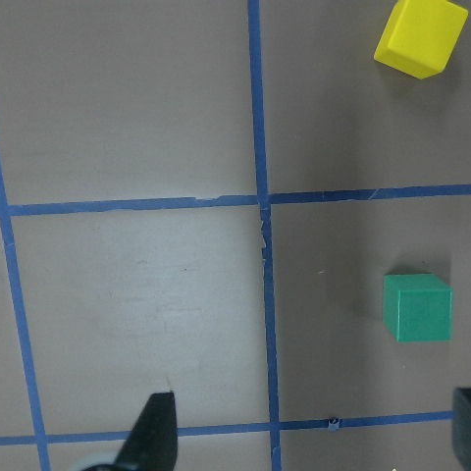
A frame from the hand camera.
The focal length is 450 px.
To land the fingertips on the yellow block near [422, 31], translate the gripper 10.0 cm to the right, 19.4 cm up and 21.8 cm forward.
The lateral move that lines the hand up with the green block near [417, 299] is 11.0 cm to the right.
The green block near [417, 299] lies ahead of the gripper tips, along the gripper axis, by 23.8 cm.
